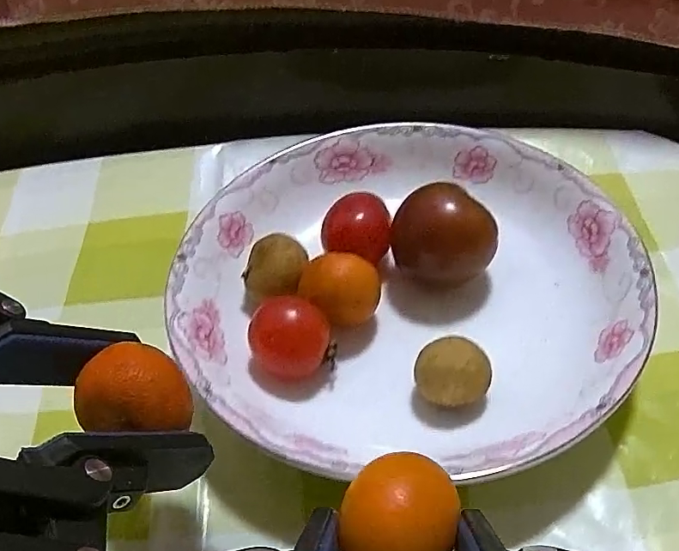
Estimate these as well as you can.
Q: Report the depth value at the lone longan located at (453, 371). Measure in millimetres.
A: Roughly 205 millimetres.
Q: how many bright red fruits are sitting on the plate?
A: two bright red ones
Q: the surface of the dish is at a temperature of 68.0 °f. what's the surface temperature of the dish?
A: the dish's surface is at 68.0 °f.
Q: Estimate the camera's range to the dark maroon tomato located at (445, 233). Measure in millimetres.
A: Roughly 235 millimetres.
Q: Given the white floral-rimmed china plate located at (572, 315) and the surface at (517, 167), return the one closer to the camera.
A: The white floral-rimmed china plate located at (572, 315).
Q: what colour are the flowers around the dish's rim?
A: the flowers are pink.
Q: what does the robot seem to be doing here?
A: it seems to be moving small round fruits to or from a plate with its grippers.
